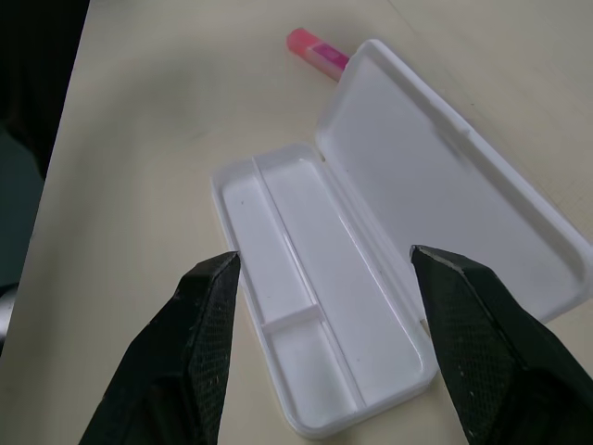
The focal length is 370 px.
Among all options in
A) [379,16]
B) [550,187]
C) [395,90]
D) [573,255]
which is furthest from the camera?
[379,16]

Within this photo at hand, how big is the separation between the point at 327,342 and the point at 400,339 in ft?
0.140

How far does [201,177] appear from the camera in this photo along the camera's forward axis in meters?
0.292

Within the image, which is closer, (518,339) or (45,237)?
(518,339)

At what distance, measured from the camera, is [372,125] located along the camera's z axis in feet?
0.794

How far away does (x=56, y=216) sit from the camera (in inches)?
11.02

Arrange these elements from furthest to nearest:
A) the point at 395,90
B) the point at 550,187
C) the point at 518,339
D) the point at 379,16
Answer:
the point at 379,16 > the point at 550,187 > the point at 395,90 > the point at 518,339

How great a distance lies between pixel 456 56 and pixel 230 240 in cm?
29.6

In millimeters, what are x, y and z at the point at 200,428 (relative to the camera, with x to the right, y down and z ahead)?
(-16, 37, 65)

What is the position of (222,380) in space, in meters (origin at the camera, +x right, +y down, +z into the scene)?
(-0.015, 0.035, 0.080)

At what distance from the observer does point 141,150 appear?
31.4cm

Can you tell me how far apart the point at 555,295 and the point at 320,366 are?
0.397ft

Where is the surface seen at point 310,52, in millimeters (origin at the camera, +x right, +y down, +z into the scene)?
(21, -180, 372)

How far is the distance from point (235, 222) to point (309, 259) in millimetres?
61

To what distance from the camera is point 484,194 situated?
177 millimetres

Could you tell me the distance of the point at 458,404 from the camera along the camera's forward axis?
0.077m

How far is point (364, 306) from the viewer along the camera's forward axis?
0.222 metres

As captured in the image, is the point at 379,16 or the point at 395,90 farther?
the point at 379,16

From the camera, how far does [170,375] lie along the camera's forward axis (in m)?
0.058

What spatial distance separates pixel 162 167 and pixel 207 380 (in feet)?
0.856

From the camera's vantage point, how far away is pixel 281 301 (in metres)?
0.226

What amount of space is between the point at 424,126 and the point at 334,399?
0.160 m
